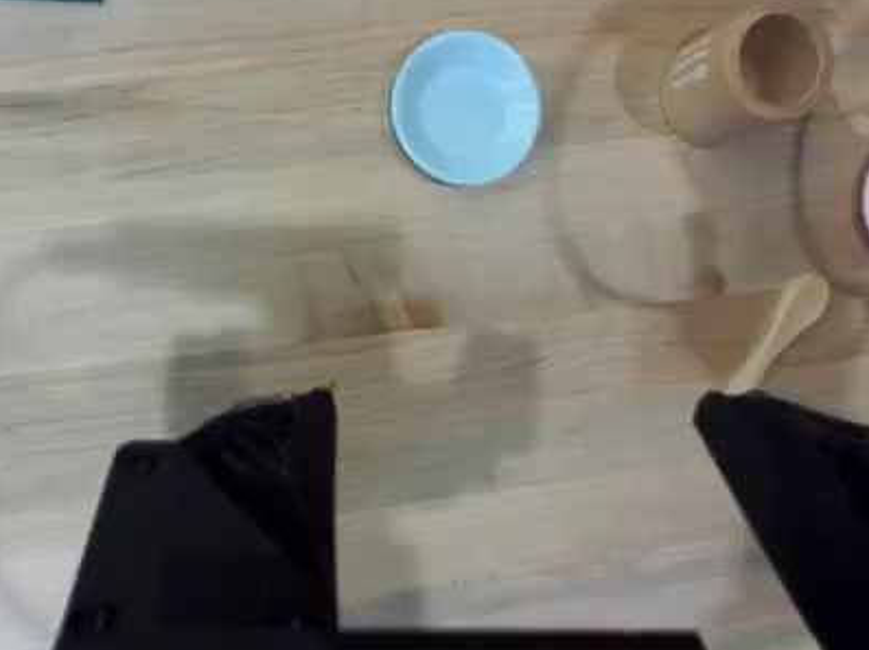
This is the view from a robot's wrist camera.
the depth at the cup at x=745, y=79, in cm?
42.2 cm
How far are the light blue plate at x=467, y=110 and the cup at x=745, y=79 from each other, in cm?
14.9 cm
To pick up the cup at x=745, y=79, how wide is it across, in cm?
5.2 cm
